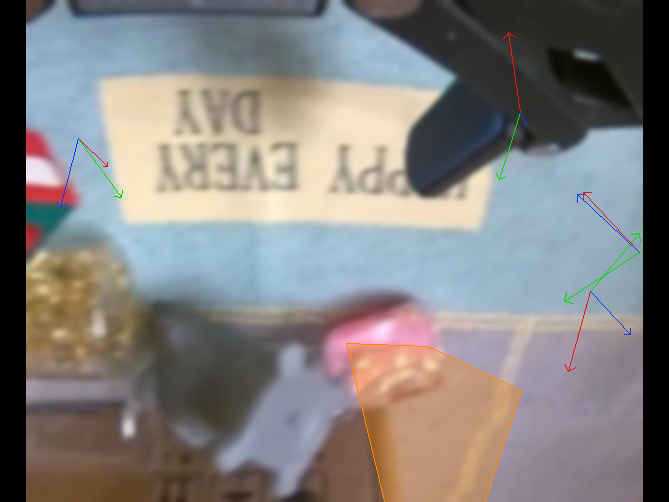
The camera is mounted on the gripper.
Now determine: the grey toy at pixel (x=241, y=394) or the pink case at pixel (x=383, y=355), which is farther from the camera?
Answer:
The pink case.
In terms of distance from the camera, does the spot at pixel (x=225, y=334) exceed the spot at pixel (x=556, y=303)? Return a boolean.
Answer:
False
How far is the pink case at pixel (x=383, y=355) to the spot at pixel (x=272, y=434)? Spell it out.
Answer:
Two inches.
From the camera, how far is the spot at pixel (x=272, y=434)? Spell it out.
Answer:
Seven inches.
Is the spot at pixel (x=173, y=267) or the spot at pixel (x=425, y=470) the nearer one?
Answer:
The spot at pixel (x=173, y=267).
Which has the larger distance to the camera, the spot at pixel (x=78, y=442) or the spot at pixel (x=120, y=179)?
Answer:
The spot at pixel (x=78, y=442).
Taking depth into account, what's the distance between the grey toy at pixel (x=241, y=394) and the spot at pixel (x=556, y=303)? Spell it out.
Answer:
Five inches.
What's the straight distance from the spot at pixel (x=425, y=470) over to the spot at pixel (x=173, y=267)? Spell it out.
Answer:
Seven inches.
